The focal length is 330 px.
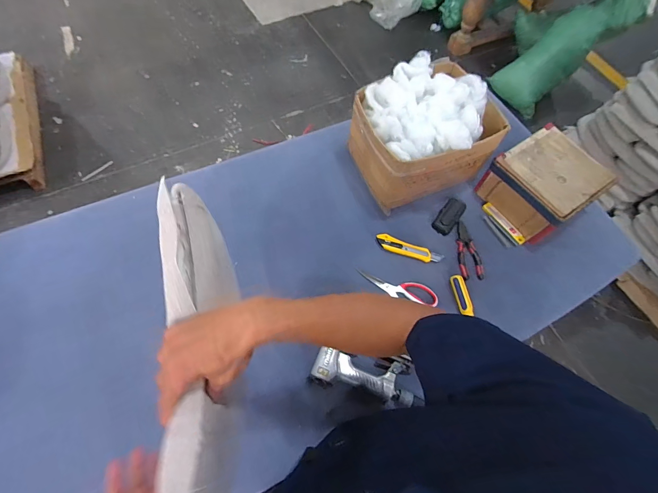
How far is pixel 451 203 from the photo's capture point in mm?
873

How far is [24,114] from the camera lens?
71.55 inches

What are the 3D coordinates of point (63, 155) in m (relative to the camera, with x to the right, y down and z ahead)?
(-1.464, -0.500, 1.812)

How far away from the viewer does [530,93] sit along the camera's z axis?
2088 millimetres

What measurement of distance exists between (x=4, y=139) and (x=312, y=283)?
194.9 centimetres

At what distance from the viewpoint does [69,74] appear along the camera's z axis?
2.127 metres

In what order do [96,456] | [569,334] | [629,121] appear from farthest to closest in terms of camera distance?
1. [569,334]
2. [629,121]
3. [96,456]

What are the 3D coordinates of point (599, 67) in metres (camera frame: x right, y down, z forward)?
(1.616, -1.069, 1.964)

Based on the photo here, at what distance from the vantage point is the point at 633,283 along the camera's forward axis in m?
1.389

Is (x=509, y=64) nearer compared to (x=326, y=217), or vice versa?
(x=326, y=217)

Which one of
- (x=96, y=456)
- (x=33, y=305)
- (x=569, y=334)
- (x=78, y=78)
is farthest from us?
(x=78, y=78)

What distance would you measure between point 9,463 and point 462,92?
1.197m

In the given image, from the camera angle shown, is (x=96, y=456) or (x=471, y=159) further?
(x=471, y=159)

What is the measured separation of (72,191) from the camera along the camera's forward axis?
1.749 m

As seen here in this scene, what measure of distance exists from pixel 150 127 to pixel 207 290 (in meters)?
1.899

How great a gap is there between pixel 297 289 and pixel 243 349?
1.337ft

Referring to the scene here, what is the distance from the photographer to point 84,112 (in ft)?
6.587

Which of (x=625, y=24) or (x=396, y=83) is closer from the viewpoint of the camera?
(x=396, y=83)

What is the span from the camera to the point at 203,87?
2128mm

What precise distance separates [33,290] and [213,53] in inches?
82.72

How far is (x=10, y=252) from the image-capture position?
0.776 m

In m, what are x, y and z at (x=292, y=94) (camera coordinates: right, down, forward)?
(-0.233, -0.955, 2.069)

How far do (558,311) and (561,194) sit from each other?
292 millimetres
